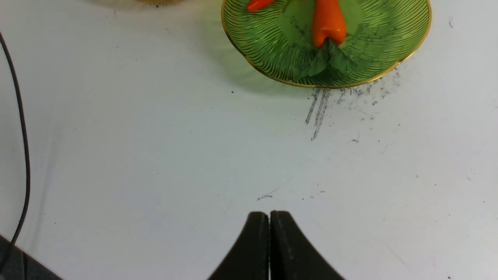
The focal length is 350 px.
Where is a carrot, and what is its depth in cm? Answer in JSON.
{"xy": [329, 23], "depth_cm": 41.4}
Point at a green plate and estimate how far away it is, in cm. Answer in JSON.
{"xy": [388, 23], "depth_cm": 44.7}
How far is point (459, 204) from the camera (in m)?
0.37
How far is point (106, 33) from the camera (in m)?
0.49
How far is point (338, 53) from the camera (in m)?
0.41
